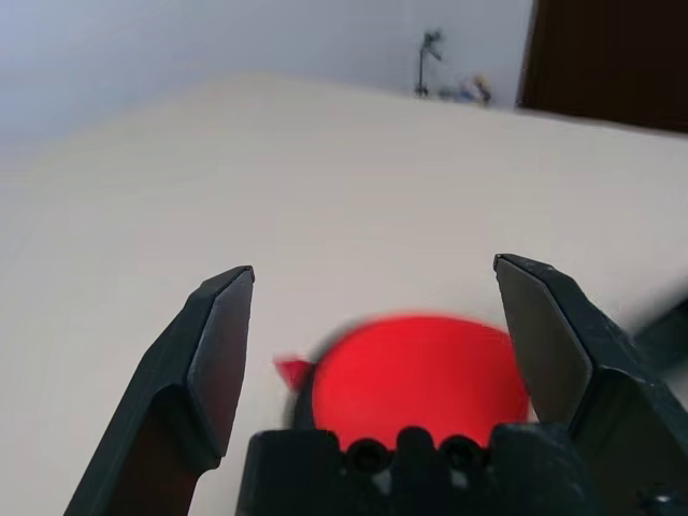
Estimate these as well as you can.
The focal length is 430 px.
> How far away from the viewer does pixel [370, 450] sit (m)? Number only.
0.065
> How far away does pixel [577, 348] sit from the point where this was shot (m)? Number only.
0.080
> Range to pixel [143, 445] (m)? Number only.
0.068
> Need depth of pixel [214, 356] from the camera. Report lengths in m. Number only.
0.090
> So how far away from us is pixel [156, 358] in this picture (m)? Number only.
0.081
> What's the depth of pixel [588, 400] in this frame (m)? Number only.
0.077
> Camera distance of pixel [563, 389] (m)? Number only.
0.084
